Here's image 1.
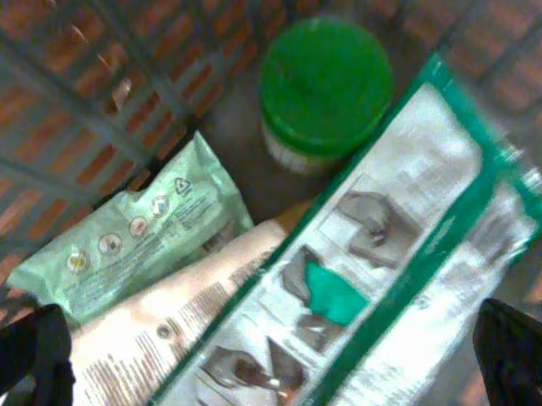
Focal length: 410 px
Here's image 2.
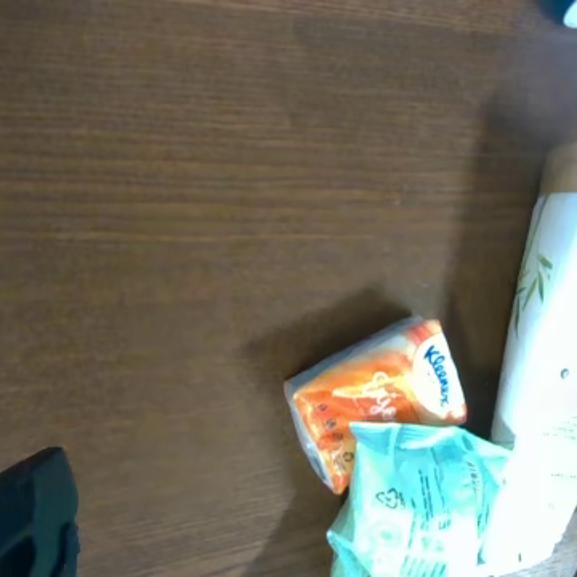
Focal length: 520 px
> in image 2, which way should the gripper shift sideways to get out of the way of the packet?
left
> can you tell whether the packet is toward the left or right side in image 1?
left
